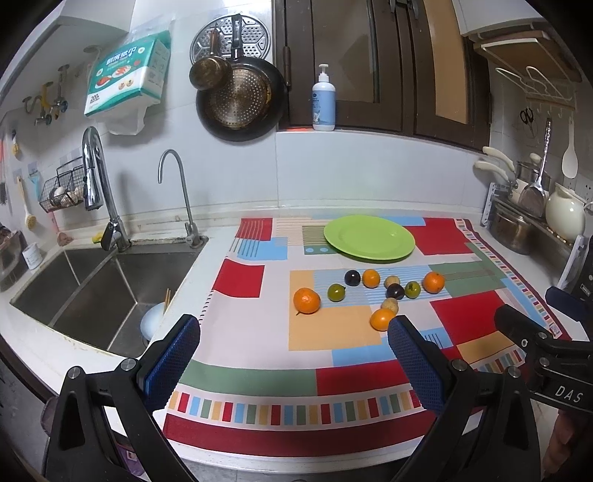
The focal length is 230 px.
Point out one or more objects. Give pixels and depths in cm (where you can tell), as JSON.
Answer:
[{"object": "patterned cloth", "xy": [345, 382], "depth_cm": 23.1}, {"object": "sink", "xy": [93, 282]}, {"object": "green plate", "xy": [369, 237], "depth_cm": 52.1}]

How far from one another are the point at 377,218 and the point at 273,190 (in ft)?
0.952

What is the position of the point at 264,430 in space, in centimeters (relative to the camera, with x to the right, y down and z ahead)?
(-3.0, 18.5, 18.1)

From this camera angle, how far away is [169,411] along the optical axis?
186 mm

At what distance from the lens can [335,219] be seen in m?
0.576

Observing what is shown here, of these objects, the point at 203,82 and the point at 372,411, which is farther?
the point at 203,82

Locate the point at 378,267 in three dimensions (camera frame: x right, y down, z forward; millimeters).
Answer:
(168, 31, 427)

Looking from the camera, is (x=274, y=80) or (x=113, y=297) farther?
(x=113, y=297)

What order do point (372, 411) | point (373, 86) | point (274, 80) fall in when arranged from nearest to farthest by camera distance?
point (372, 411) → point (274, 80) → point (373, 86)

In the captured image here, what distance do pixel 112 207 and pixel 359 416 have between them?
2.420ft

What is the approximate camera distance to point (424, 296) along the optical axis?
1.140 ft

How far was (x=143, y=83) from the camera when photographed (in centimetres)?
31.8

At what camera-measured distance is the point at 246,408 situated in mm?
204

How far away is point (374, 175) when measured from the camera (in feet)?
1.854

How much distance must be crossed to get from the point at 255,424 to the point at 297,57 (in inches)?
29.73

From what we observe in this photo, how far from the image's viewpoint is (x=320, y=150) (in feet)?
1.751

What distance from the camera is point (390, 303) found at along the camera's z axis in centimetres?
31.0

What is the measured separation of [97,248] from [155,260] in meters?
0.249
